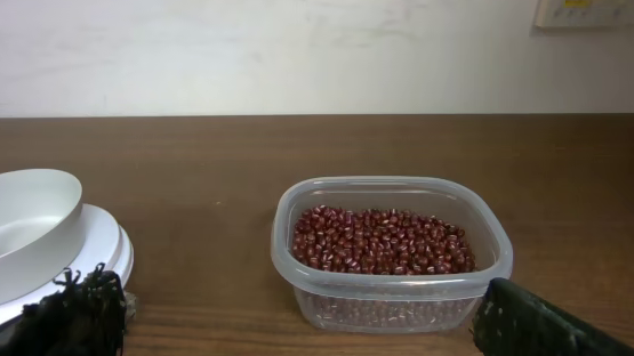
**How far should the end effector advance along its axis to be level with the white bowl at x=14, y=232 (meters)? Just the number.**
0.186

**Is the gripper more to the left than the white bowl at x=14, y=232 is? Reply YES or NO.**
NO.

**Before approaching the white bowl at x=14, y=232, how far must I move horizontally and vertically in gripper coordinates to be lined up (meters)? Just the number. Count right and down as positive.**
(-0.251, 0.117)

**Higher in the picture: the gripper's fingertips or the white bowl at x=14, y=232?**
The white bowl at x=14, y=232.

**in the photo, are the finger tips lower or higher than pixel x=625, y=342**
Higher.

